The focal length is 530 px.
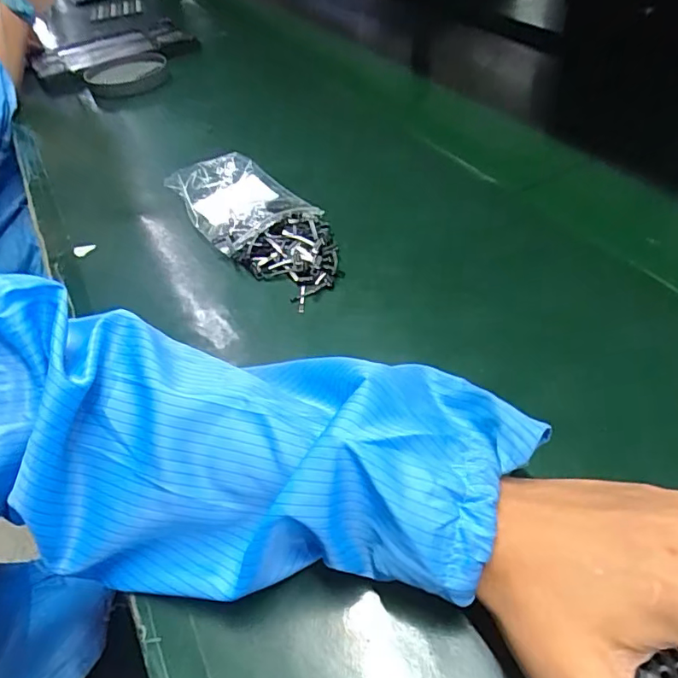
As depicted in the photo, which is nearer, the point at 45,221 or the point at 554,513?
the point at 554,513

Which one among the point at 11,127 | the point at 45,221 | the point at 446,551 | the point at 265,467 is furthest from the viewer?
the point at 11,127

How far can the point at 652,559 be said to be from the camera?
18.8 cm

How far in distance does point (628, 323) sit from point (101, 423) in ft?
1.053

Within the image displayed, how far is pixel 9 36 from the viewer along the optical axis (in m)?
0.710

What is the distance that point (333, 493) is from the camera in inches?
8.52

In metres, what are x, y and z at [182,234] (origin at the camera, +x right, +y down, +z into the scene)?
(-0.144, -0.096, 0.484)

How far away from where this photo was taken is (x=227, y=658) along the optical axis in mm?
235

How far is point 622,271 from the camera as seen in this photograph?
40.6 cm

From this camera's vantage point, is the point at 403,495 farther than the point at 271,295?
No

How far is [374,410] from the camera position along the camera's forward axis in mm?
232

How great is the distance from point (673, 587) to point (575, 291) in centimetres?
23.7

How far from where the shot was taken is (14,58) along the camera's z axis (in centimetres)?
72.2

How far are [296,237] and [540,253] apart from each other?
0.638 feet

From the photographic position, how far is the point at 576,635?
0.184m

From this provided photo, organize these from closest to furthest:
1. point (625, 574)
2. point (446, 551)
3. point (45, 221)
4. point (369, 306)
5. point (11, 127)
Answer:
point (625, 574)
point (446, 551)
point (369, 306)
point (45, 221)
point (11, 127)

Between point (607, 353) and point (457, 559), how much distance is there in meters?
0.189

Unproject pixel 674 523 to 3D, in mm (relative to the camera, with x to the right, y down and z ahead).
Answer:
(125, 69, 195)

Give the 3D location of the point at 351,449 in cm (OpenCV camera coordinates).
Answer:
(0.5, 4.5, 21.5)

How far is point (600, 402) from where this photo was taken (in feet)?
1.024

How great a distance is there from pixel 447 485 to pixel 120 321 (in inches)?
7.27

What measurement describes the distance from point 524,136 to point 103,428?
0.934m

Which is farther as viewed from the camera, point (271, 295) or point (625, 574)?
point (271, 295)
